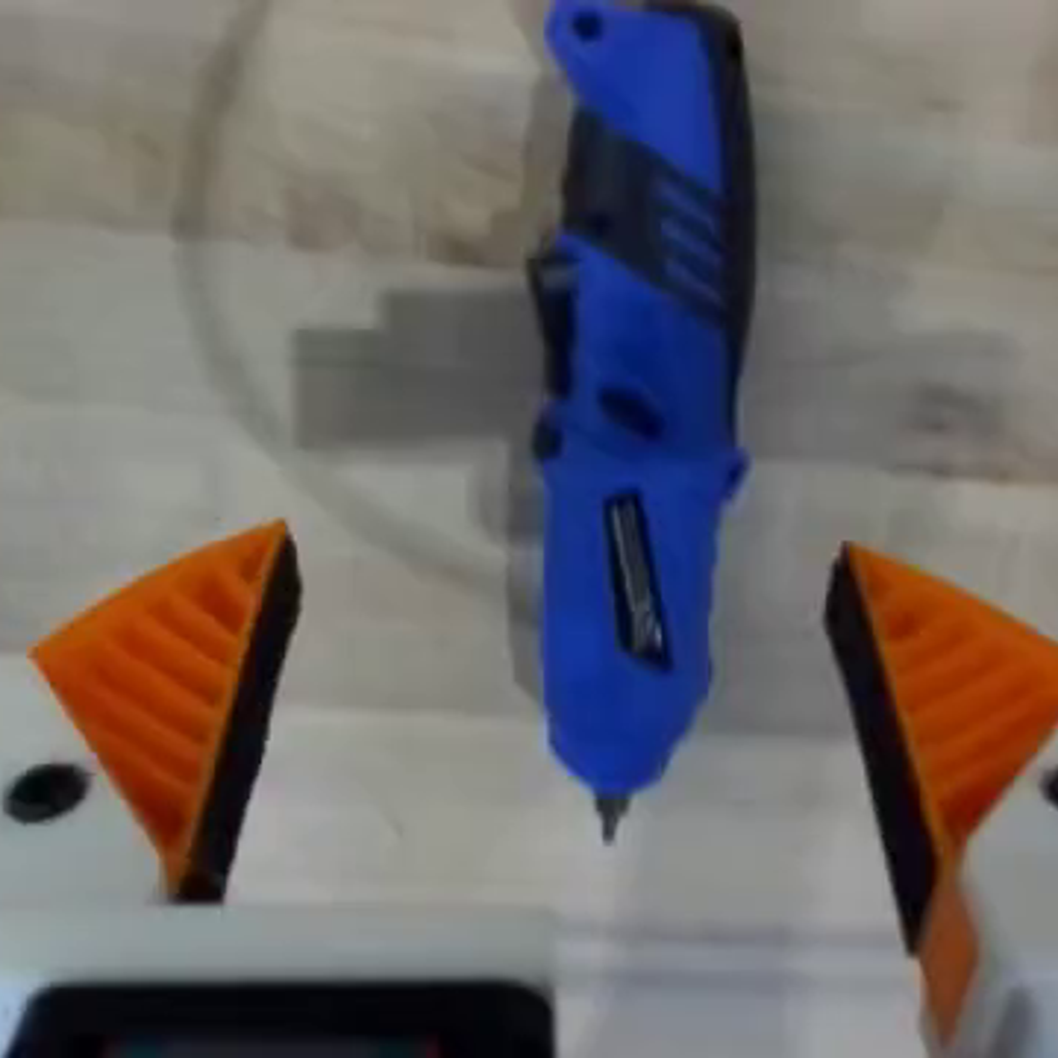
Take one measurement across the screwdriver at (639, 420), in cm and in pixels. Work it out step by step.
True size ≈ 4.8 cm
Endpoints: (539, 420), (736, 420)
Size in pixels = 736 - 539 = 197 px
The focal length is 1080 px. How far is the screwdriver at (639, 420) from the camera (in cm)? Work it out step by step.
Distance = focal length * true size / size in pixels = 1080 * 4.8 / 197 = 26.3 cm
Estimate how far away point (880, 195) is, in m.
0.277
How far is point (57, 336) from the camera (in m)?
0.283
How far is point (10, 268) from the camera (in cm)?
27.6
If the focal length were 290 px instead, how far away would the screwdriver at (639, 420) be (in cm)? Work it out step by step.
Distance = focal length * true size / size in pixels = 290 * 4.8 / 197 = 7.1 cm
